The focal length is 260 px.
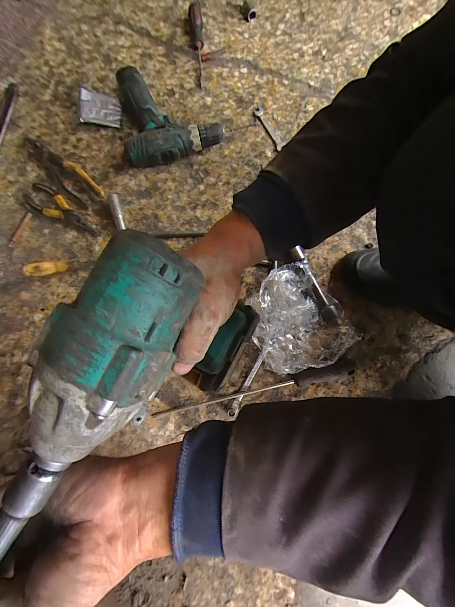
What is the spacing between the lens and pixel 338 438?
0.166 metres

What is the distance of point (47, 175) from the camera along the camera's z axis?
52.8cm

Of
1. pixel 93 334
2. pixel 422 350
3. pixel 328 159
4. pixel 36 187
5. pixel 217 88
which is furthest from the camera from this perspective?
pixel 217 88

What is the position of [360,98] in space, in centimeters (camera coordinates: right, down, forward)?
(10.6, -16.4, 21.1)

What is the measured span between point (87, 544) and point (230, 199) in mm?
522

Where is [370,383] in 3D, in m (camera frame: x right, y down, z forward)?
(0.252, 0.142, 0.463)

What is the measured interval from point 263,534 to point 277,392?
319mm

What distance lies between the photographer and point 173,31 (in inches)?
24.23

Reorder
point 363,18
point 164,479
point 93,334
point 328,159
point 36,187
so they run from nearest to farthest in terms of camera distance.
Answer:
point 93,334 → point 164,479 → point 328,159 → point 36,187 → point 363,18

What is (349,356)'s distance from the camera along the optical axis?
1.546 ft

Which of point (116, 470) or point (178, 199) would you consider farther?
point (178, 199)

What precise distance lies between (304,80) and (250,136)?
0.664ft

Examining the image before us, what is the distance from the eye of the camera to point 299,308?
46.6cm

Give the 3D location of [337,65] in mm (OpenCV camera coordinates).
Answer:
(256, -555, 613)

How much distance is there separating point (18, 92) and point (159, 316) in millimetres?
749

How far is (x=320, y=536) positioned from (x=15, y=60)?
3.127 ft

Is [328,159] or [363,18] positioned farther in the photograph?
[363,18]

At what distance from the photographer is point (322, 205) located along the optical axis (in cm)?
22.6

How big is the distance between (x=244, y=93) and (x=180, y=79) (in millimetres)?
147

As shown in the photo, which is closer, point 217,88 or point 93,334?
point 93,334

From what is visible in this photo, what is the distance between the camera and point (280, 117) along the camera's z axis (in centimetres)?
57.9

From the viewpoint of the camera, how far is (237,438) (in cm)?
17.7

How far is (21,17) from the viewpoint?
23.88 inches
